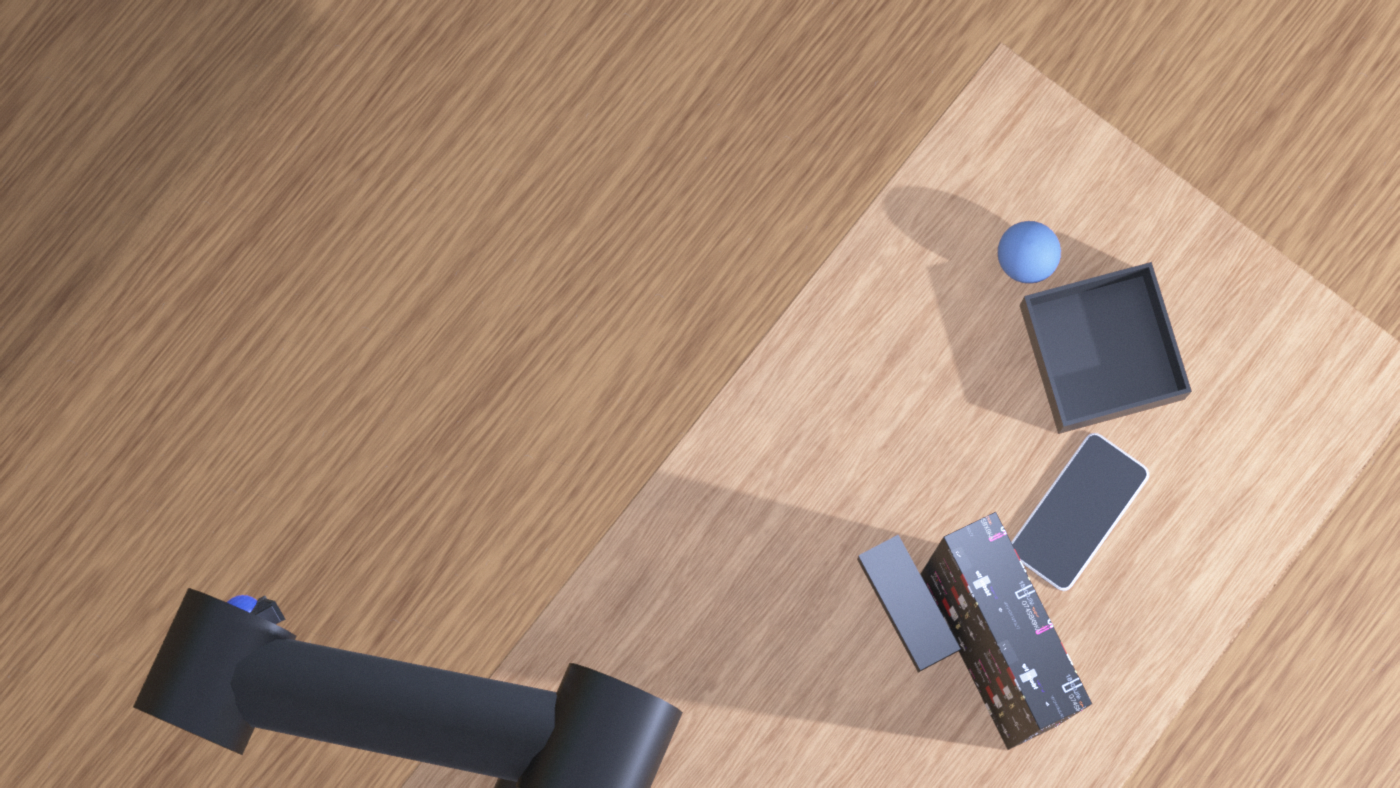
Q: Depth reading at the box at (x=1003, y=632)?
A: 288 cm.
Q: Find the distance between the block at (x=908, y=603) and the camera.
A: 314 cm.
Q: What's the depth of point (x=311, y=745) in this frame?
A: 407 cm.
